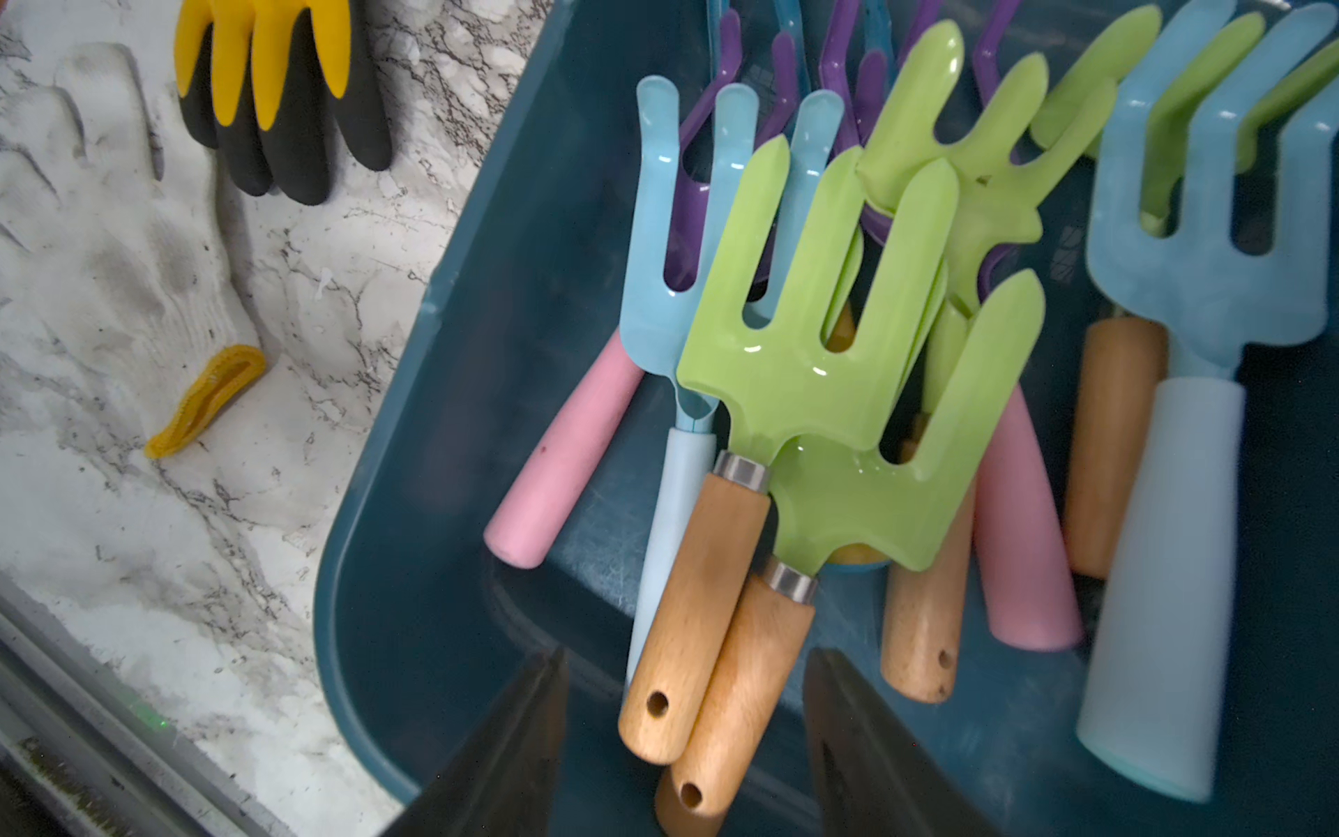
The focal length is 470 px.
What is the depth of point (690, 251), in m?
0.169
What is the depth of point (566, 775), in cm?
14.9
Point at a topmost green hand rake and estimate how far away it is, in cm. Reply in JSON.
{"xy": [788, 388], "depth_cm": 15.0}
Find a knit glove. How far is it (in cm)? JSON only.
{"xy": [258, 50], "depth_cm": 20.6}
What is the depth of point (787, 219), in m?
0.165
